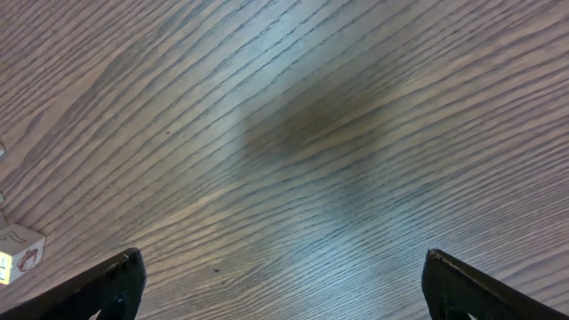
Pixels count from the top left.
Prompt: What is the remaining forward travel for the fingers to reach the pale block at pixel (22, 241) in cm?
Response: About 11.3 centimetres along the axis.

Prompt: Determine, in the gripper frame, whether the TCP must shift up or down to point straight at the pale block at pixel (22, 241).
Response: Move down.

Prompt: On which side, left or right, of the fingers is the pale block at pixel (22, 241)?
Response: Left.

